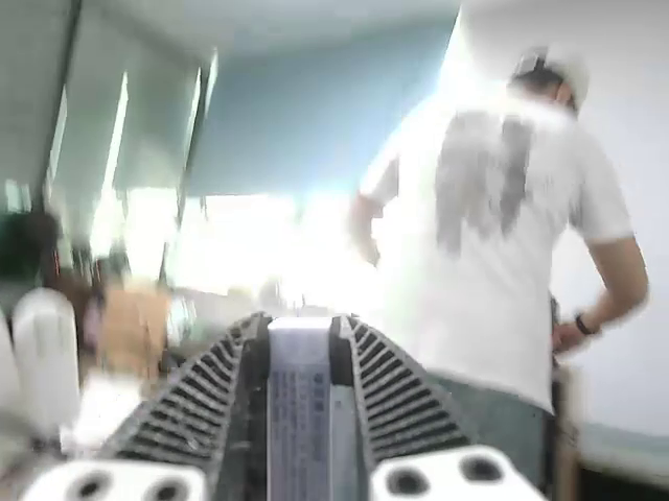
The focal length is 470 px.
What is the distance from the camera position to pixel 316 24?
2679 mm

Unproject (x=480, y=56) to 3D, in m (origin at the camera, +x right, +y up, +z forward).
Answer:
(0.653, 0.809, 2.064)

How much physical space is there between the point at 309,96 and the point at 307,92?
0.04 metres

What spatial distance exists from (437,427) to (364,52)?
2.65 m

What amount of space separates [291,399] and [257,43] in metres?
3.18

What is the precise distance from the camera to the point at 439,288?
2.677 ft

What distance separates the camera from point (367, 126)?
94.74 inches

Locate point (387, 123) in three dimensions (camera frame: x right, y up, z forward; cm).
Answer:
(28.6, 59.1, 233.9)

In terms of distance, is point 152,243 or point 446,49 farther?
point 152,243

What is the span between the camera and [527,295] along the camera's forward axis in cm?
79.3

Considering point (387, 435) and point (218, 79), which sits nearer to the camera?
point (387, 435)

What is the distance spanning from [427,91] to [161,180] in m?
1.84

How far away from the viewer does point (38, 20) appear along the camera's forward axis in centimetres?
267.8

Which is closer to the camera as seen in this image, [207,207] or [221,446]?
[221,446]

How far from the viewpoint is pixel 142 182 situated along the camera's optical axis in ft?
10.12

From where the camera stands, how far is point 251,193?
2803mm

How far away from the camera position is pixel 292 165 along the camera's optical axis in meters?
2.66

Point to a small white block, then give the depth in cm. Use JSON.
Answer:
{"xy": [298, 397], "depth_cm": 12.1}
